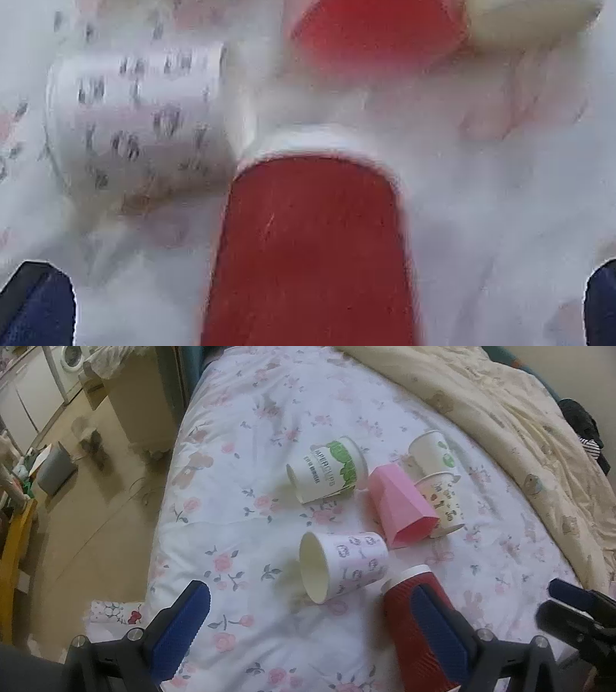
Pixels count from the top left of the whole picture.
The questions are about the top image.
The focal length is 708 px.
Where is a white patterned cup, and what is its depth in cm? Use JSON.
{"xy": [143, 124], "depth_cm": 26.0}
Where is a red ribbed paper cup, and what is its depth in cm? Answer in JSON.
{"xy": [312, 336], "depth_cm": 19.0}
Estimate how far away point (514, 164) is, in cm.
26.1
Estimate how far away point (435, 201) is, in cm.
26.6
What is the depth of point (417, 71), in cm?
29.2
